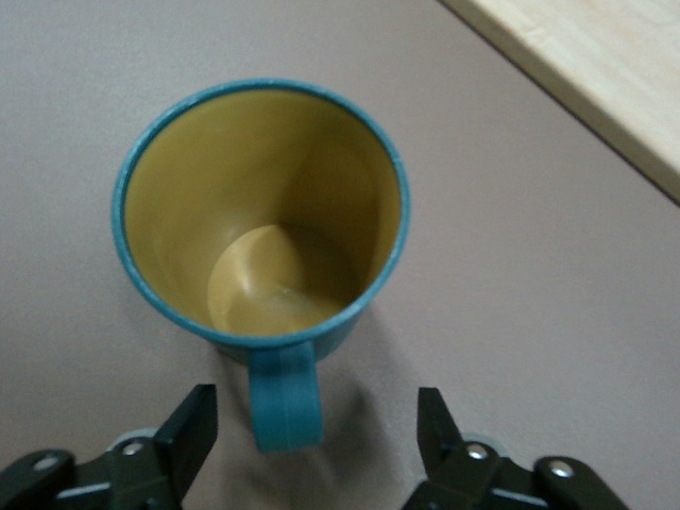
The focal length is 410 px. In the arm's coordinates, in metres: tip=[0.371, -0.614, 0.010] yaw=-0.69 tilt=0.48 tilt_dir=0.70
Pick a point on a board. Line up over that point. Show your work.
Board: at (594, 64)
Going straight down, the gripper lands at: (317, 415)
Gap right in the picture: about 0.174 m
Gap up in the picture: about 0.205 m
Picture right, in the arm's axes = (cos(yaw), sin(yaw)) = (cos(-0.69), sin(-0.69)) = (0.771, -0.637)
Picture up, in the arm's axes = (-sin(yaw), cos(yaw)) = (0.637, 0.771)
Move = gap right * picture right + gap up * picture up = 0.174 * (0.771, -0.637) + 0.205 * (0.637, 0.771) = (0.265, 0.047) m
New position = tip + move = (0.371, -0.614) + (0.265, 0.047) = (0.636, -0.567) m
Distance to move = sqrt(0.265^2 + 0.047^2) = 0.269 m
Already lined up (within 0.02 m)? 0.269 >= 0.02, so no
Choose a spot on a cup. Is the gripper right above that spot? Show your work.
Cup: at (259, 219)
Going straight down, the gripper lands at: (317, 415)
Gap right in the picture: about -0.028 m
Gap up in the picture: about 0.091 m
Picture right, in the arm's axes = (cos(yaw), sin(yaw)) = (cos(-0.69), sin(-0.69)) = (0.771, -0.637)
Picture up, in the arm's axes = (-sin(yaw), cos(yaw)) = (0.637, 0.771)
Move = gap right * picture right + gap up * picture up = -0.028 * (0.771, -0.637) + 0.091 * (0.637, 0.771) = (0.036, 0.088) m
New position = tip + move = (0.371, -0.614) + (0.036, 0.088) = (0.407, -0.526) m
Distance to move = sqrt(0.036^2 + 0.088^2) = 0.095 m
Lined up (within 0.02 m)? 0.095 >= 0.02, so no
